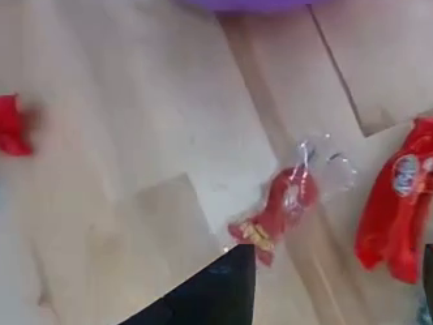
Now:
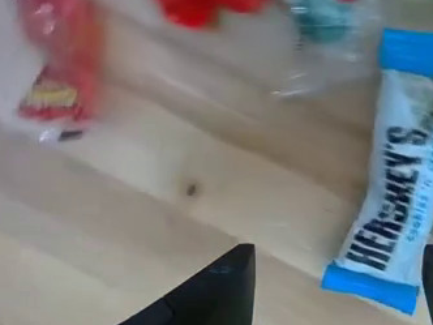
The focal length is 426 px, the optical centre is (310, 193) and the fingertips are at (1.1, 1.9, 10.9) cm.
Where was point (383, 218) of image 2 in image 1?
out of view
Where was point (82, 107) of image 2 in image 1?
[268, 256]
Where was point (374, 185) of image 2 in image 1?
out of view
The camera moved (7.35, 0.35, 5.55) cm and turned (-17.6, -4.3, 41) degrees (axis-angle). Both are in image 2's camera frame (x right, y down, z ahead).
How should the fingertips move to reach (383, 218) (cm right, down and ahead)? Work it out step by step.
Same point in image 1: out of view, so can't triangulate
Depth by eye ~ 14.4 cm
Right of the camera = (x - centre x) * depth / focal length = (383 - 310) * 14.4 / 426 = 2.5 cm
Down from the camera = (y - centre y) * depth / focal length = (218 - 193) * 14.4 / 426 = 0.8 cm
From the fingertips = (right, down, depth) - fingertips = (2.5, 0.8, 14.4) - (1.1, 1.9, 10.9) = (1.4, -1.1, 3.5) cm
Between the fingers? no
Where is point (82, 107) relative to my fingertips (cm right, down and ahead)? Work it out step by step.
Same point in image 1: (268, 256)
Lens distortion: small
Corrected for the turn = (268, 256) rotated by (17.6, 4.3, -41) degrees = (304, 136)
Disparity in x = 304 - 82 = 222 px
Pixels from centre = 304 - 310 = -6 px
Depth = (focal length * move right - pixels from centre * move ahead) / disparity = (426 * 7.35 - (-6) * 5.55) / 222 = (3131.1 - (-33.3)) / 222 = 3164.4 / 222 = 14.3 cm
Right of the camera = (x - centre x) * depth / focal length = (82 - 310) * 14.3 / 426 = -7.7 cm
Down from the camera = (y - centre y) * depth / focal length = (107 - 193) * 14.3 / 426 = -2.9 cm
From the fingertips = (right, down, depth) - fingertips = (-7.7, -2.9, 14.3) - (1.1, 1.9, 10.9) = (-8.8, -4.8, 3.4) cm
Between the fingers? no
